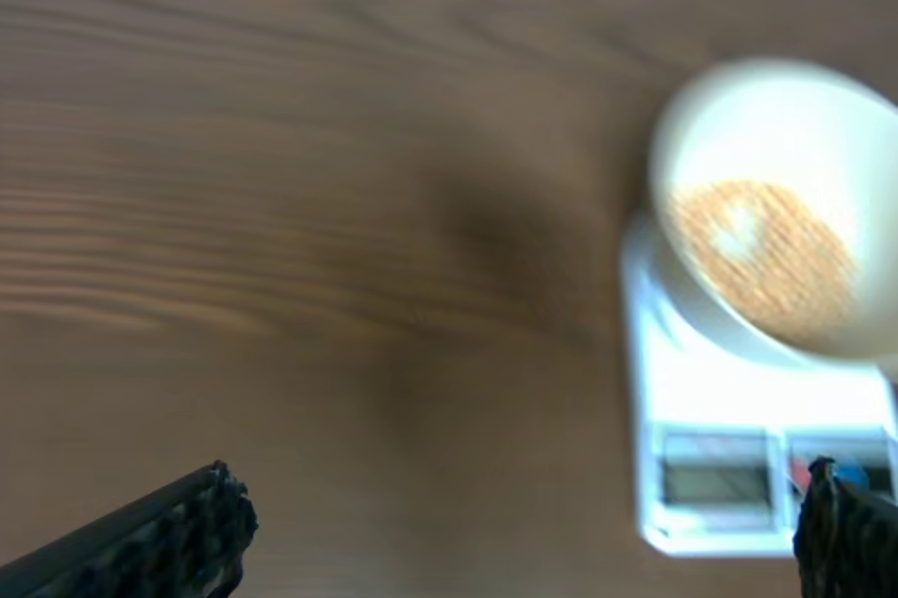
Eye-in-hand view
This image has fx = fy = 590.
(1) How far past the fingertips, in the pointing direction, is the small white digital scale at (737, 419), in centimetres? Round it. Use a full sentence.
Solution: Ignoring sideways offset, the small white digital scale at (737, 419) is ahead of the fingertips along the tool axis by 19 cm.
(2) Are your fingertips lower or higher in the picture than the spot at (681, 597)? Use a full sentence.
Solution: In the picture, the fingertips appear higher than the spot at (681, 597).
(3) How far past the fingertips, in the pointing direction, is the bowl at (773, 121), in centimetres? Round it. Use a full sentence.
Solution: Ignoring sideways offset, the bowl at (773, 121) is ahead of the fingertips along the tool axis by 27 cm.
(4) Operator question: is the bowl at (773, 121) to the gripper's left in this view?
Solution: No
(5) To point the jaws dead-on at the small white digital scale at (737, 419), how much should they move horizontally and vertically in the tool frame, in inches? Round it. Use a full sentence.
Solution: To line the gripper up with the small white digital scale at (737, 419) in its own frame, it should move 4 in to the right and 5 in down.
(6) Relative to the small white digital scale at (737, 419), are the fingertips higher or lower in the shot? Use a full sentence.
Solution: The fingertips are lower in the shot.
